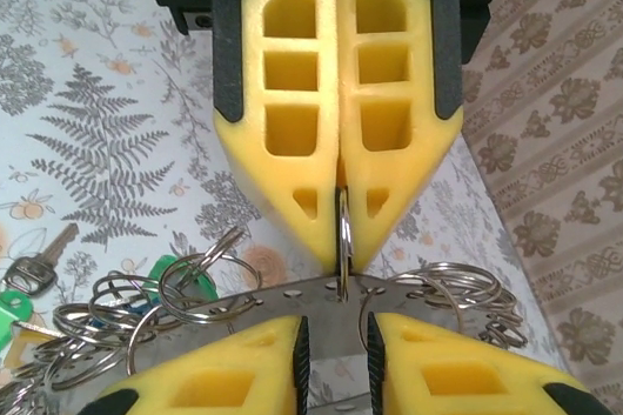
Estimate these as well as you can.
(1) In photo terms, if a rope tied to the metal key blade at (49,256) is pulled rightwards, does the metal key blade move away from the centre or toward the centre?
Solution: toward the centre
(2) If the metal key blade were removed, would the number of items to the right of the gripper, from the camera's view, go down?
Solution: no
